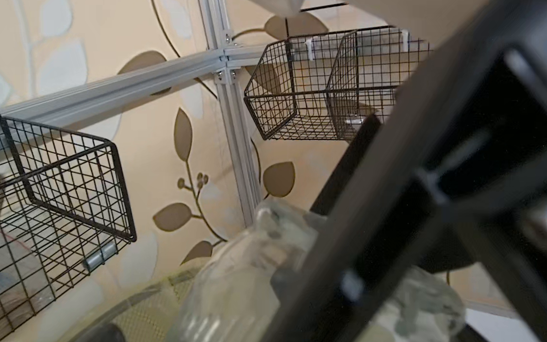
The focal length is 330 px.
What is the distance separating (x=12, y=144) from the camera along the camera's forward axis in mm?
318

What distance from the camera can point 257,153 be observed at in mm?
699

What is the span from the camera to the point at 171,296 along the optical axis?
0.288 meters

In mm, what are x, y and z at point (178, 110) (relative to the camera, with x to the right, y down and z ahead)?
(-157, -96, 544)

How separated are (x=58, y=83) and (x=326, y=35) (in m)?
0.363

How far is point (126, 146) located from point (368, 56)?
1.215 feet

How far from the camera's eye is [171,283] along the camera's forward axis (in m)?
0.287

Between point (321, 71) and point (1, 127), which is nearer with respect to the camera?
point (1, 127)

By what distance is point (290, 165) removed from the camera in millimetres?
672

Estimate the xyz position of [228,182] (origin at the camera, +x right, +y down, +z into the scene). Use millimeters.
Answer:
(-91, 21, 678)

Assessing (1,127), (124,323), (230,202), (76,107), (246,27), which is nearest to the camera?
(124,323)

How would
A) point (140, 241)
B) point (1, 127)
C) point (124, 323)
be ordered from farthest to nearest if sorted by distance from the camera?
point (140, 241) → point (1, 127) → point (124, 323)

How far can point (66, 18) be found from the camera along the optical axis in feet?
1.248

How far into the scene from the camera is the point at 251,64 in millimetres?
579

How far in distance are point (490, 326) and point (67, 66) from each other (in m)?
0.677

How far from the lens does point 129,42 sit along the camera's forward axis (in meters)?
0.457

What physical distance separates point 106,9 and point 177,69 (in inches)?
4.78

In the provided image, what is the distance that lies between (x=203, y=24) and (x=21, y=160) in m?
0.365

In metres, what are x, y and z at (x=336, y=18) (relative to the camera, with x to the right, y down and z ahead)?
(0.098, -0.222, 0.492)

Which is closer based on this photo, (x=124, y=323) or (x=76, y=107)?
(x=124, y=323)

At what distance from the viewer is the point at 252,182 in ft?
2.335

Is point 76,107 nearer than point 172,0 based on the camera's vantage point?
Yes

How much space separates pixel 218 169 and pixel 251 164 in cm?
8.0
